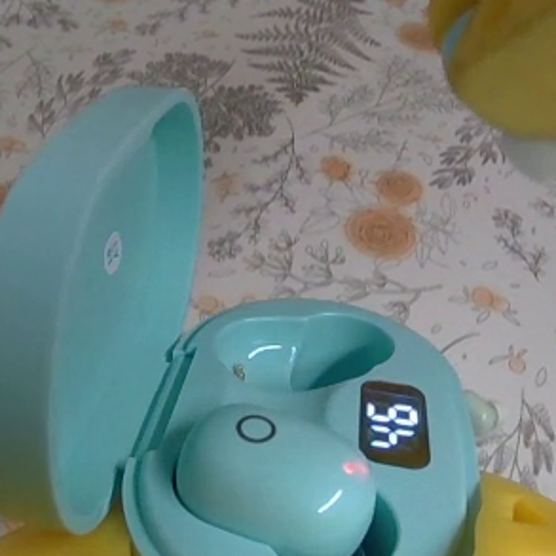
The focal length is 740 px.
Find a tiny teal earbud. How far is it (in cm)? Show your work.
Location: (268, 477)
Edges: (189, 436), (368, 527)
Size in the image = √((368 - 189)² + (527 - 436)²) = 201 px
Actual size ≈ 2.0 cm
Distance = focal length × actual size / size in the image = 740 × 2.0 / 201 = 7.4 cm
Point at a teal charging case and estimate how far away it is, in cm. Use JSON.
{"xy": [86, 388], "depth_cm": 8.3}
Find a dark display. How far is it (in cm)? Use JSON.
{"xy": [395, 439], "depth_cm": 8.7}
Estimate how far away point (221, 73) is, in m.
0.498
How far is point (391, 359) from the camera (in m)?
0.102
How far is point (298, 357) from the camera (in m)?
0.110
